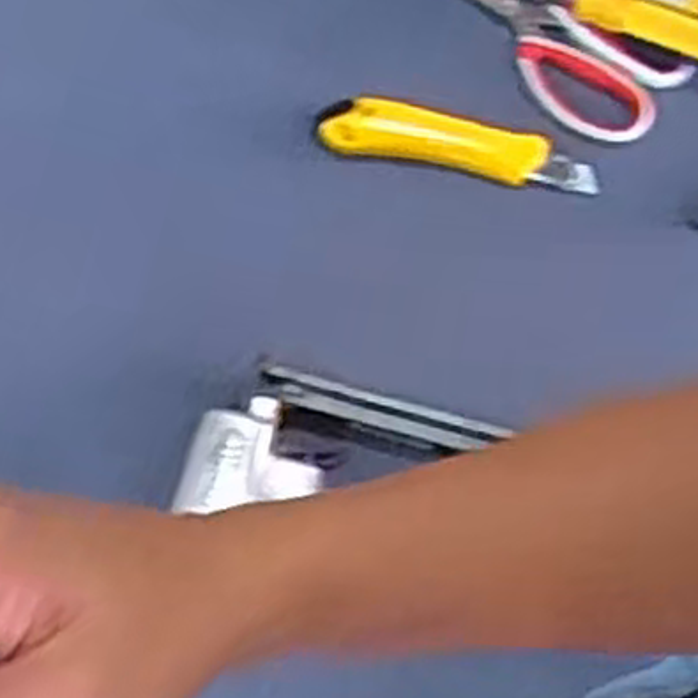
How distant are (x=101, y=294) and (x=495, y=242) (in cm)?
23.6

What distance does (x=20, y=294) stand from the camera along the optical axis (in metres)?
0.781

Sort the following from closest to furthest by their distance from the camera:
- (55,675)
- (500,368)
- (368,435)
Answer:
(55,675) → (368,435) → (500,368)

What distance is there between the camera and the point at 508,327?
78.8 centimetres

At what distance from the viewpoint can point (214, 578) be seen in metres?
0.349

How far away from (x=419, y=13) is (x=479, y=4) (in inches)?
1.52

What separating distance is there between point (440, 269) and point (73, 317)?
22.0 cm

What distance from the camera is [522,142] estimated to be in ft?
2.613

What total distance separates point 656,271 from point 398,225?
154 mm

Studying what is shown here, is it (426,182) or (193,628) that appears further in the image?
(426,182)

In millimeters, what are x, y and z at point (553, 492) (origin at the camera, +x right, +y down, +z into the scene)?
(61, 42, 400)

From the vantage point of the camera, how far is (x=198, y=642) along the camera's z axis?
33.8cm

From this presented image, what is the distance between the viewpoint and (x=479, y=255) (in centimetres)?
78.5

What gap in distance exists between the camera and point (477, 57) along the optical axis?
0.848 m

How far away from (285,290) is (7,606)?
470 mm

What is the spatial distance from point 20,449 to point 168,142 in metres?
0.206

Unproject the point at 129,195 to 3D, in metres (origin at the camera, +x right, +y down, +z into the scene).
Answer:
(-0.132, -0.093, 0.791)

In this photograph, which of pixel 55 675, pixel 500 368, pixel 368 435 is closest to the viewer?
pixel 55 675

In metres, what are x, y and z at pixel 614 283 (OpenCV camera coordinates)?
(0.156, -0.039, 0.784)

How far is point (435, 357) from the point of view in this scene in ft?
2.588

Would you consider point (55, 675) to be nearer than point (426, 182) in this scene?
Yes

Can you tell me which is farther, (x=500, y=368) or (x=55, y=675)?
(x=500, y=368)

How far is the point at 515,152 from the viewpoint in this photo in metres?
0.797
